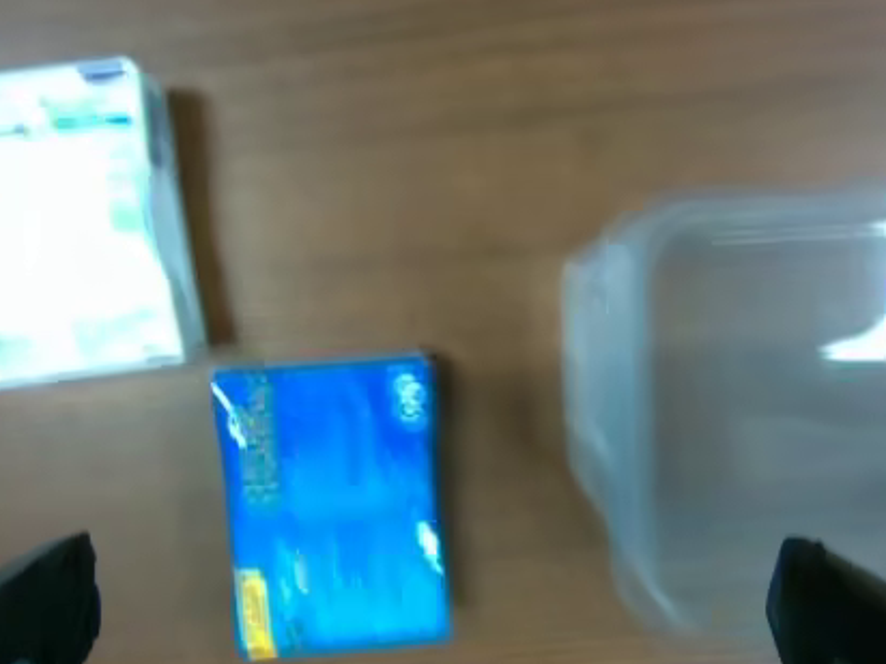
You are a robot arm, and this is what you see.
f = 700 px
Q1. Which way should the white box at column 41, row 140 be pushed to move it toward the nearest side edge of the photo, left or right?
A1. left

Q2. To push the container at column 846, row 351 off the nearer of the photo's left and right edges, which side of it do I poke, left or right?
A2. left

